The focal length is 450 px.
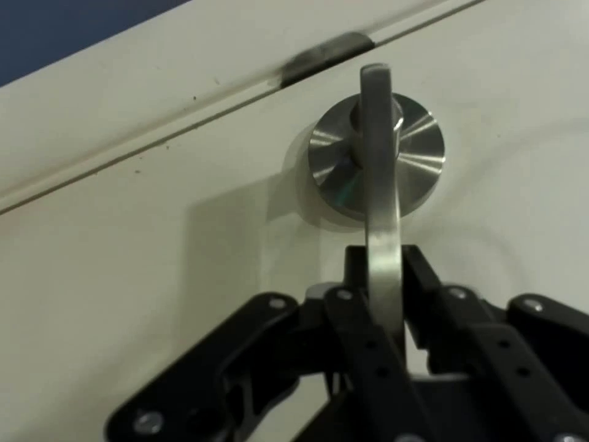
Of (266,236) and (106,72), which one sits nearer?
(266,236)

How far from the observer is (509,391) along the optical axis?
0.081 m

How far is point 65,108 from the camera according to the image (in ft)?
0.882

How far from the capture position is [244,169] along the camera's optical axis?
250 millimetres

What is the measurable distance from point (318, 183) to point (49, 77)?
18.0cm

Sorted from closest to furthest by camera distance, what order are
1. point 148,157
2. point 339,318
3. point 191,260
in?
point 339,318 → point 191,260 → point 148,157

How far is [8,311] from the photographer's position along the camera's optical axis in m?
0.253

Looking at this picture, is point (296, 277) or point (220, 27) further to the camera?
point (220, 27)

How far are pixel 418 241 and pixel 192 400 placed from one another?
0.518ft

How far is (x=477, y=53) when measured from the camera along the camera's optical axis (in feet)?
0.801

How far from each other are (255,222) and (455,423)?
169mm

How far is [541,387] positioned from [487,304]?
0.042 meters

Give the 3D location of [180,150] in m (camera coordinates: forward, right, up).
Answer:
(0.261, -0.066, 0.041)

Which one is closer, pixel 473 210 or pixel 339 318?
pixel 339 318

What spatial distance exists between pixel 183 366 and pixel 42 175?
0.219m

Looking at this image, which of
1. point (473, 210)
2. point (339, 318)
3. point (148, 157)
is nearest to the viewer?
point (339, 318)

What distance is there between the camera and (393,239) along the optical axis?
0.155 meters

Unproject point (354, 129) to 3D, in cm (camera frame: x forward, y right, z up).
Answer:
(21.6, 2.9, 4.4)

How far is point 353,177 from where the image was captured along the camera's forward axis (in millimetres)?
223

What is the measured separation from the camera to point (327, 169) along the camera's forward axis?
22.7cm

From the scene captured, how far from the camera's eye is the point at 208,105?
264 mm

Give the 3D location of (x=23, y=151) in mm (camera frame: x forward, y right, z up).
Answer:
(268, -161, 41)

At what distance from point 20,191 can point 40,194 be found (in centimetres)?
1.1
